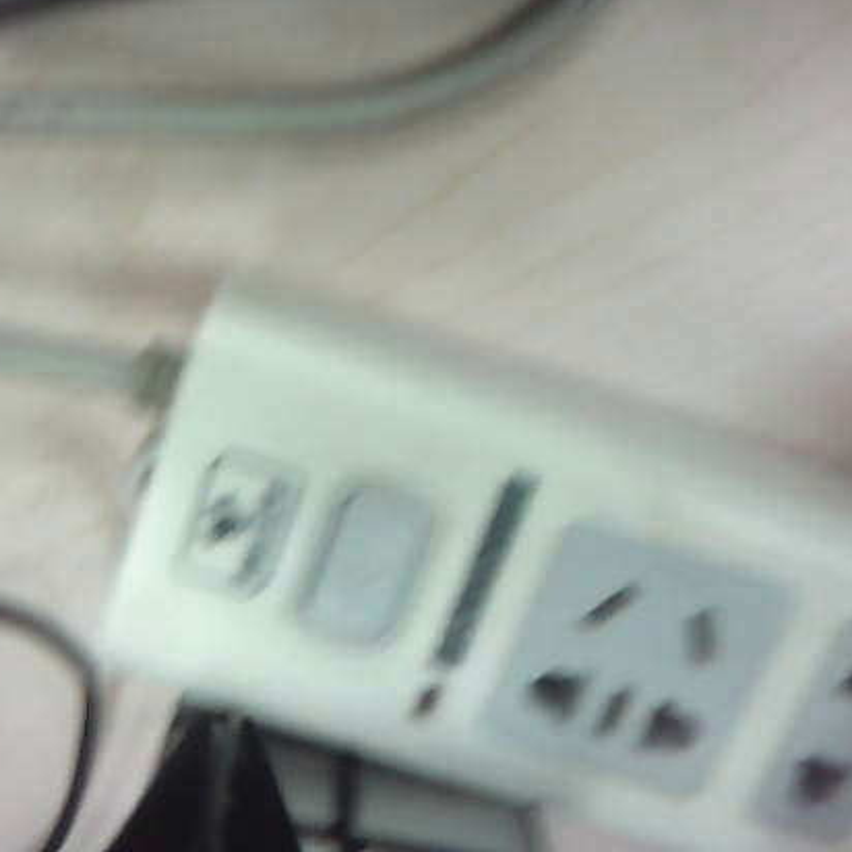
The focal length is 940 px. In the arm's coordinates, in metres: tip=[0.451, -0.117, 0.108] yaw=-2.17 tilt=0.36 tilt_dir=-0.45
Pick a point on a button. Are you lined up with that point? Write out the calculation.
Button: at (364, 565)
Going straight down, the gripper lands at: (263, 597)
Offset right in the image ≈ 0.014 m
Offset up in the image ≈ 0.006 m
Image right, in the arm's axes = (cos(yaw), sin(yaw)) = (cos(-2.17), sin(-2.17)) = (-0.564, -0.826)
Image up, in the arm's axes = (-sin(yaw), cos(yaw)) = (0.826, -0.564)
Move = offset right · image right + offset up · image up = 0.014 · (-0.564, -0.826) + 0.006 · (0.826, -0.564) = (-0.003, -0.015) m
Target = tip + move = (0.451, -0.117) + (-0.003, -0.015) = (0.448, -0.132) m
Distance to move = √((-0.003)² + (-0.015)²) = 0.015 m
Lined up (within 0.02 m)? 0.015 < 0.02, so yes
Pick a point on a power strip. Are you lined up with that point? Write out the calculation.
Power strip: at (505, 606)
Going straight down, the gripper lands at: (263, 597)
Offset right in the image ≈ 0.034 m
Offset up in the image ≈ 0.000 m
Image right, in the arm's axes = (cos(yaw), sin(yaw)) = (cos(-2.17), sin(-2.17)) = (-0.564, -0.826)
Image up, in the arm's axes = (-sin(yaw), cos(yaw)) = (0.826, -0.564)
Move = offset right · image right + offset up · image up = 0.034 · (-0.564, -0.826) + 0.000 · (0.826, -0.564) = (-0.019, -0.028) m
Target = tip + move = (0.451, -0.117) + (-0.019, -0.028) = (0.432, -0.145) m
Distance to move = √((-0.019)² + (-0.028)²) = 0.034 m
Lined up (within 0.02 m)? 0.034 ≥ 0.02, so no
